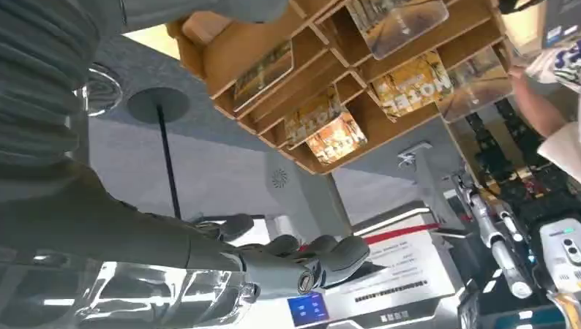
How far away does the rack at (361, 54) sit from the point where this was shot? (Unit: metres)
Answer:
Depth: 0.242 m.
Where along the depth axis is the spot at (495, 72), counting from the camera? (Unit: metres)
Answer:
I'd say 0.249 m.
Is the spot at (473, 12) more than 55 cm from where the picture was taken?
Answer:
Nope.
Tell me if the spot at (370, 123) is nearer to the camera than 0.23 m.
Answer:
Nope.
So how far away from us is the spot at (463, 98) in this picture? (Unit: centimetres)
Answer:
About 26.2 cm.
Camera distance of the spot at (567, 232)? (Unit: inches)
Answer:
I'd say 59.6 in.
